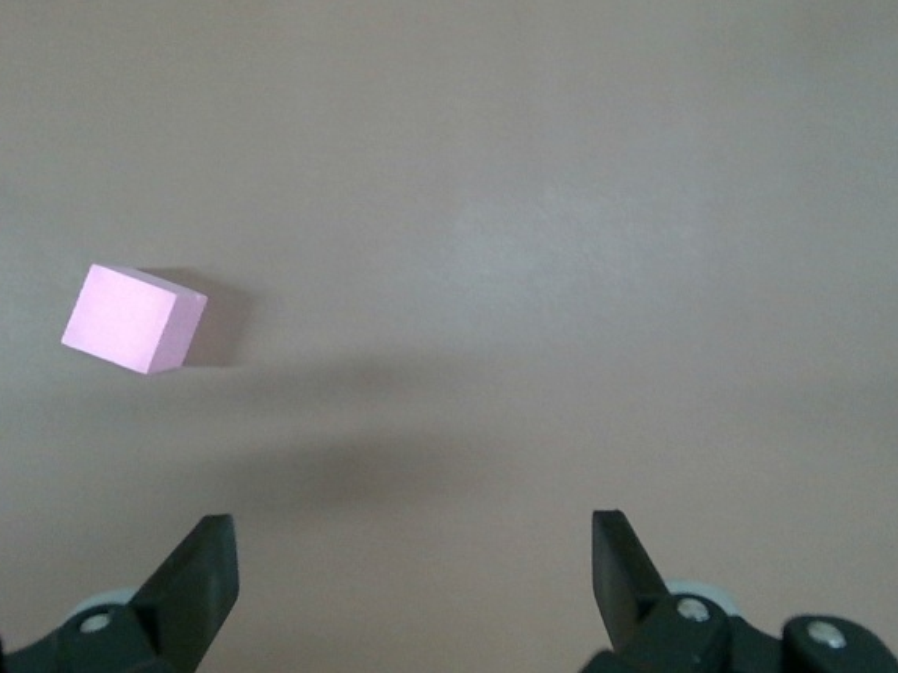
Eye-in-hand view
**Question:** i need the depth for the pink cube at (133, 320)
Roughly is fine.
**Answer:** 16 inches, roughly.

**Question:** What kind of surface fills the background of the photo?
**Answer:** A plain greyish-beige surface

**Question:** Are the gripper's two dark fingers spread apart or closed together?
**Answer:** Spread apart

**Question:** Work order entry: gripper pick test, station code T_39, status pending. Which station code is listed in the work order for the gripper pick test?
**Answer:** The station code listed is T_39.

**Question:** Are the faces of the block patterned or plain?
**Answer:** Plain, with no pattern

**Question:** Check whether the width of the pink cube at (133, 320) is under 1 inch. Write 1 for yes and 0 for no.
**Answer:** 0

